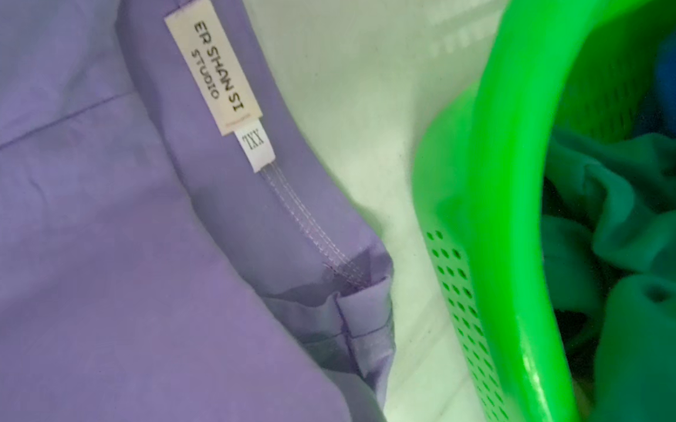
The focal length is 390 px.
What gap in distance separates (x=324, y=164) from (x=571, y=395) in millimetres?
113

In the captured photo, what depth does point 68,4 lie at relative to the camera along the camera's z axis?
109mm

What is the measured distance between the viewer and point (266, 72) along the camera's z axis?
0.151 m

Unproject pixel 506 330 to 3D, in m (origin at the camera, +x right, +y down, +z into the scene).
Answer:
(0.035, 0.023, 0.079)

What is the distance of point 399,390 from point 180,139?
0.462 feet

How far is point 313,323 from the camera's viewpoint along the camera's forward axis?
157mm

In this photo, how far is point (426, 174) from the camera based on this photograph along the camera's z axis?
15.3cm

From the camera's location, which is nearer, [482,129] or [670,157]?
[482,129]

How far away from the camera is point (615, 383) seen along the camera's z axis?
0.087 m

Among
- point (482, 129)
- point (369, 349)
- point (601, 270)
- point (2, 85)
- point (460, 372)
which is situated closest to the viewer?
point (482, 129)

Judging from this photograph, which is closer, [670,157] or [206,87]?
[206,87]

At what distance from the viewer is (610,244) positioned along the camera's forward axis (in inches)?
5.26

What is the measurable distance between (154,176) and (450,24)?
0.132m

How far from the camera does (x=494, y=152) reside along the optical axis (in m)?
0.076

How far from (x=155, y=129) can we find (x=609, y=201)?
152mm

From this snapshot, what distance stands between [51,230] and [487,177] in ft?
0.397

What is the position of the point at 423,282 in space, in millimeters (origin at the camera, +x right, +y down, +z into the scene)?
(40, 32, 182)

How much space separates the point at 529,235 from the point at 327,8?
11.8 centimetres

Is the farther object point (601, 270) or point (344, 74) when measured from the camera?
point (344, 74)

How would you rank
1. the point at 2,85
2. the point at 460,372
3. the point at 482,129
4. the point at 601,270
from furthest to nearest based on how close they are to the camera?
1. the point at 460,372
2. the point at 601,270
3. the point at 2,85
4. the point at 482,129

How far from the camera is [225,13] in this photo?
14.5 centimetres

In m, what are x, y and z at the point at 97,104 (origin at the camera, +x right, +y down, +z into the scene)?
(-0.075, -0.030, 0.125)

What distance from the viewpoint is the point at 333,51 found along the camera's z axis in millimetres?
160
